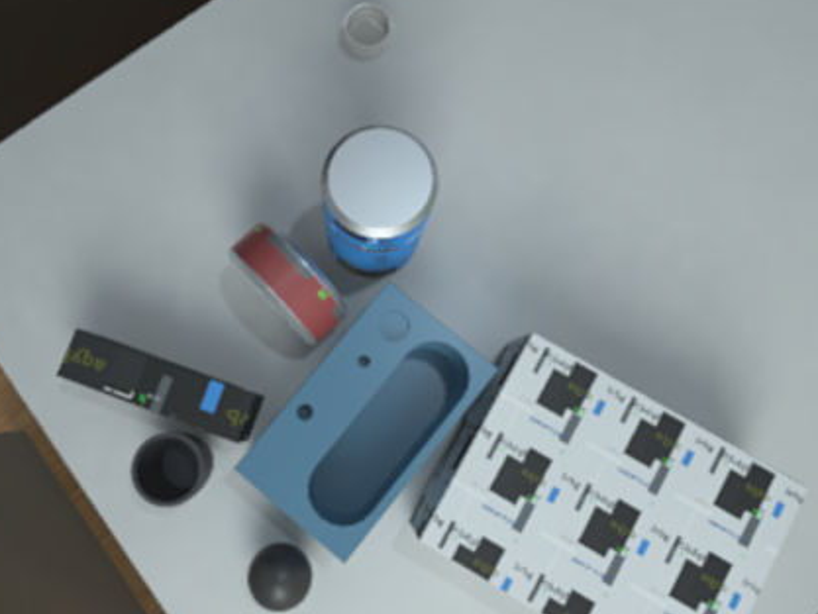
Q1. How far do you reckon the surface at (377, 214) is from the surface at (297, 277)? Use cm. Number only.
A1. 6.6

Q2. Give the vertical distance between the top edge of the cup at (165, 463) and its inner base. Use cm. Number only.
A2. 4.7

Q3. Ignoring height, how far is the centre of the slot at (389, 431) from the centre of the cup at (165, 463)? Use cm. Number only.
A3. 14.0

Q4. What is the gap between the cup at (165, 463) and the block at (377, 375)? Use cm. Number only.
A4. 2.0

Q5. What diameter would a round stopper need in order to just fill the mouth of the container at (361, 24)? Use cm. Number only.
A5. 3.2

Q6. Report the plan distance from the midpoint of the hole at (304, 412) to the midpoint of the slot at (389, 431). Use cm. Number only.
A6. 5.4

